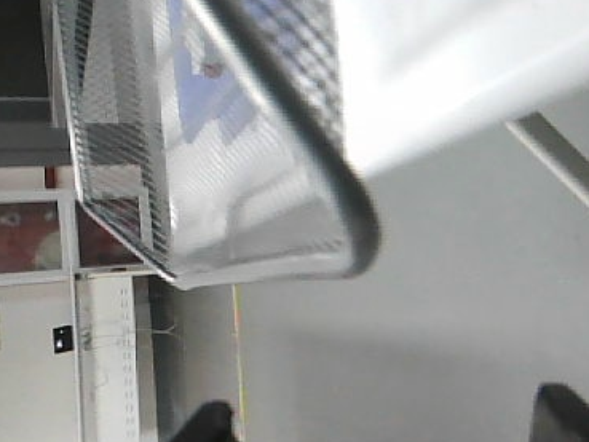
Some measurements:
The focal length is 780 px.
Range to point column 535, row 99?
Point column 535, row 99 appears at a camera distance of 0.260 meters.

Range to point column 519, row 99?
Point column 519, row 99 appears at a camera distance of 0.265 meters.

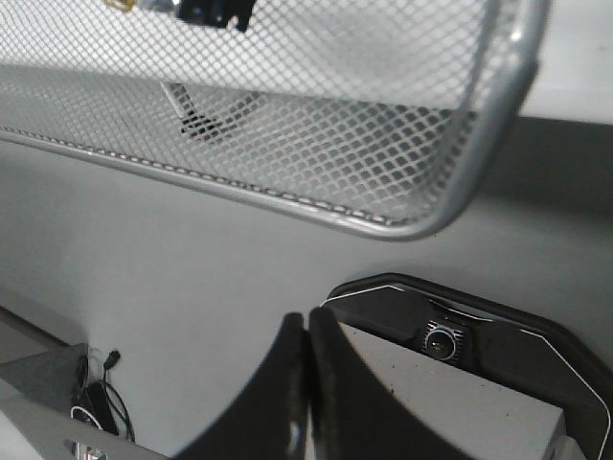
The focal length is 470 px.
Range to point column 158, row 356?
Point column 158, row 356 appears at a camera distance of 1.300 meters.

Range to point column 31, row 60?
Point column 31, row 60 appears at a camera distance of 0.373 meters.

